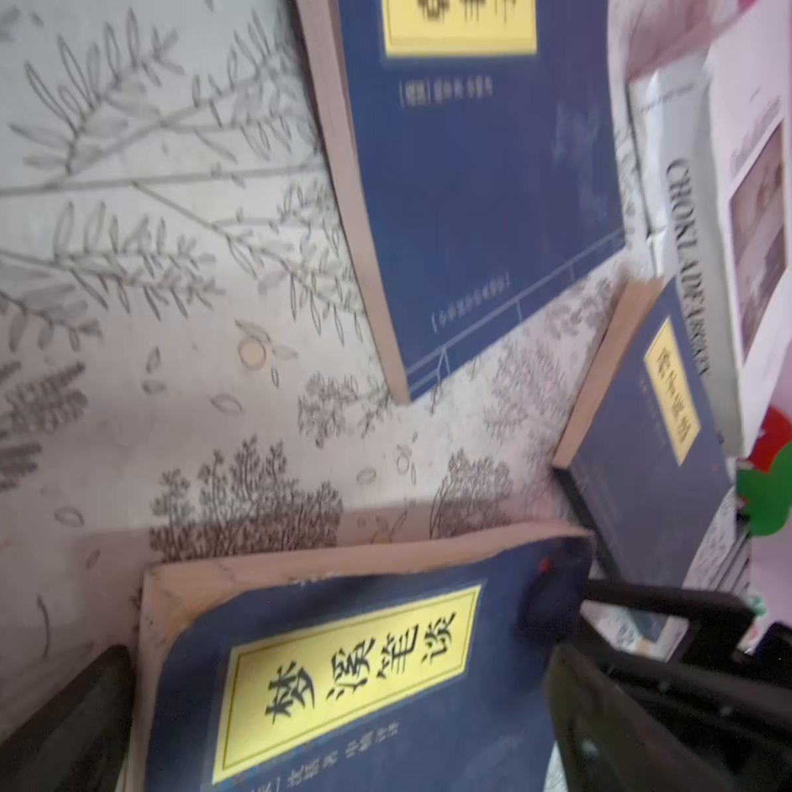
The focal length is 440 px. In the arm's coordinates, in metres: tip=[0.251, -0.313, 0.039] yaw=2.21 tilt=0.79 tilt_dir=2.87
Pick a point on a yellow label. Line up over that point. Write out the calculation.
Yellow label: pixel (314, 678)
Where the gripper would land: (299, 644)
Error right in the picture ~ 0.006 m
Error up in the picture ~ -0.011 m
Picture right, in the arm's axes = (cos(yaw), sin(yaw)) = (cos(2.21), sin(2.21)) = (-0.597, 0.803)
Picture up, in the arm's axes = (-sin(yaw), cos(yaw)) = (-0.803, -0.597)
Move = error right * picture right + error up * picture up = 0.006 * (-0.597, 0.803) + (-0.011) * (-0.803, -0.597) = (0.005, 0.011) m
Goal = tip + move = (0.251, -0.313) + (0.005, 0.011) = (0.256, -0.302) m
Distance to move = sqrt(0.005**2 + 0.011**2) = 0.012 m
Lined up to begin with (within 0.02 m)? 0.012 < 0.02, so yes
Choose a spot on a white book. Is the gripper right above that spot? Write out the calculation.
White book: pixel (710, 100)
Where the gripper would land: (299, 644)
Error right in the picture ~ 0.238 m
Error up in the picture ~ 0.202 m
Picture right, in the arm's axes = (cos(yaw), sin(yaw)) = (cos(2.21), sin(2.21)) = (-0.597, 0.803)
Picture up, in the arm's axes = (-sin(yaw), cos(yaw)) = (-0.803, -0.597)
Move = error right * picture right + error up * picture up = 0.238 * (-0.597, 0.803) + 0.202 * (-0.803, -0.597) = (-0.304, 0.071) m
Goal = tip + move = (0.251, -0.313) + (-0.304, 0.071) = (-0.053, -0.242) m
Distance to move = sqrt((-0.304)**2 + 0.071**2) = 0.312 m
Lined up (within 0.02 m)? 0.312 >= 0.02, so no
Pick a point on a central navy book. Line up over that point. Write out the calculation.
Central navy book: pixel (463, 100)
Where the gripper would land: (299, 644)
Error right in the picture ~ 0.064 m
Error up in the picture ~ 0.146 m
Picture right, in the arm's axes = (cos(yaw), sin(yaw)) = (cos(2.21), sin(2.21)) = (-0.597, 0.803)
Picture up, in the arm's axes = (-sin(yaw), cos(yaw)) = (-0.803, -0.597)
Move = error right * picture right + error up * picture up = 0.064 * (-0.597, 0.803) + 0.146 * (-0.803, -0.597) = (-0.155, -0.036) m
Goal = tip + move = (0.251, -0.313) + (-0.155, -0.036) = (0.096, -0.349) m
Distance to move = sqrt((-0.155)**2 + (-0.036)**2) = 0.159 m
Lined up to begin with (within 0.02 m)? 0.159 >= 0.02, so no
